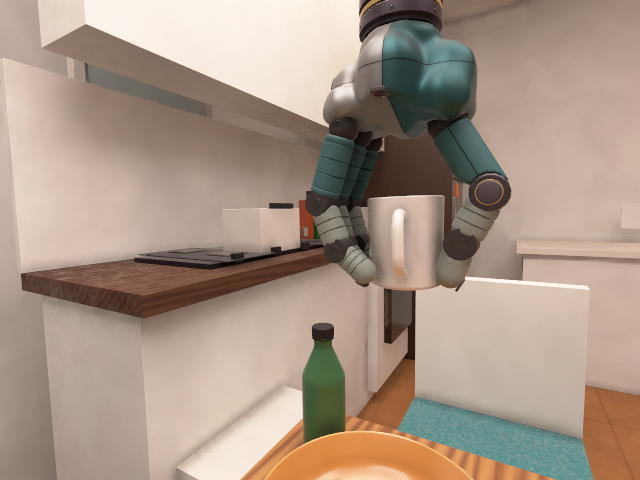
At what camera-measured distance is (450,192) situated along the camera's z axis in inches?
91.74

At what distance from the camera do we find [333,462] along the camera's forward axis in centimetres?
47.3

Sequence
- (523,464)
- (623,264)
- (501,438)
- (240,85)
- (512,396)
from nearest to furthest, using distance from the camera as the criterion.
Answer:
1. (523,464)
2. (501,438)
3. (512,396)
4. (240,85)
5. (623,264)

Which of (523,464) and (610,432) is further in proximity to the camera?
(610,432)

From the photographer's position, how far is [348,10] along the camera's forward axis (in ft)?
6.406

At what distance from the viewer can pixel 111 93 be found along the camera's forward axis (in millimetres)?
1193

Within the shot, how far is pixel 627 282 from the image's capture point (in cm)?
201.6

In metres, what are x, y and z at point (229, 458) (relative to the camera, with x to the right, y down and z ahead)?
(-0.235, 0.568, 0.891)

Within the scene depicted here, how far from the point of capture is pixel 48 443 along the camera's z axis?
1.377m

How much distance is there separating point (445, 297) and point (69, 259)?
1207mm

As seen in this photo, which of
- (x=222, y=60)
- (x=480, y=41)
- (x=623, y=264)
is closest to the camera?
(x=222, y=60)

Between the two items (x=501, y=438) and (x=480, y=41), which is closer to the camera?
(x=501, y=438)

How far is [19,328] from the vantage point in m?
1.285

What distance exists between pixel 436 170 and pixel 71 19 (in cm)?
208.5

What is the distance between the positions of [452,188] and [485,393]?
5.138ft

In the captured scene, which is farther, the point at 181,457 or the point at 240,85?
the point at 240,85

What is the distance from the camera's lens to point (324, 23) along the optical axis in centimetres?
172.1

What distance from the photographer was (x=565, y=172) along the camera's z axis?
259.0 centimetres

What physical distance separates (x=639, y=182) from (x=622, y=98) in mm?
599

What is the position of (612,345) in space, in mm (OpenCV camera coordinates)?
(1769, 638, 2074)

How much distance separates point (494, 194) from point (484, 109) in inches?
117.17

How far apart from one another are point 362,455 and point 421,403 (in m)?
0.745

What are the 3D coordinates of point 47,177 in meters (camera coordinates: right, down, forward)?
(-0.825, -0.189, 1.038)
